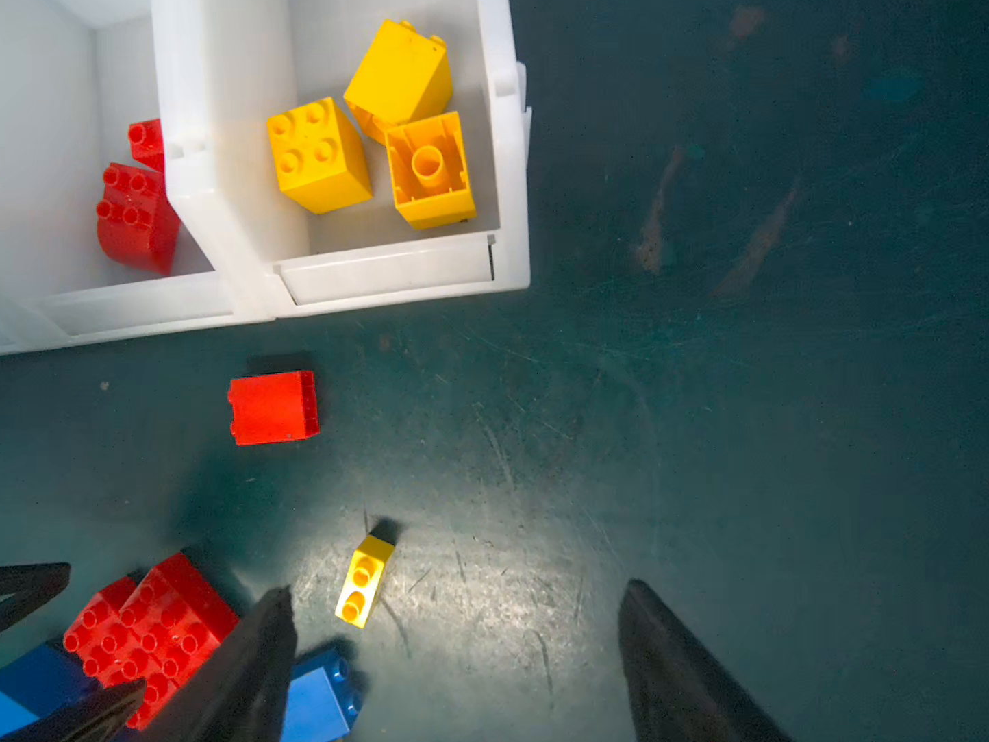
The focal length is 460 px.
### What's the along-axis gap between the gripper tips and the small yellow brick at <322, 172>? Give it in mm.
Roughly 152mm.

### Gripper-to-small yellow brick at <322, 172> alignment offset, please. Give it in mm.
51mm left and 63mm up should do it.

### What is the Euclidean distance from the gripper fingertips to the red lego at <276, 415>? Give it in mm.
Something like 161mm.

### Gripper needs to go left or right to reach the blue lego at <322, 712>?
left

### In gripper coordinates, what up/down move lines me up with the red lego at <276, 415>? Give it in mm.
Go 42mm down.

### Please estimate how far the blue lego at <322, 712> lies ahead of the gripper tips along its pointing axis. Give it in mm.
The blue lego at <322, 712> is 66mm ahead.

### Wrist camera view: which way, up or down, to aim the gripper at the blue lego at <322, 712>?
Down, in its own frame.

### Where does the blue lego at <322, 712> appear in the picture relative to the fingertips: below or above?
In the picture, the blue lego at <322, 712> is below the fingertips.

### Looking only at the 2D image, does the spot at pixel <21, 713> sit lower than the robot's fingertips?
Yes.

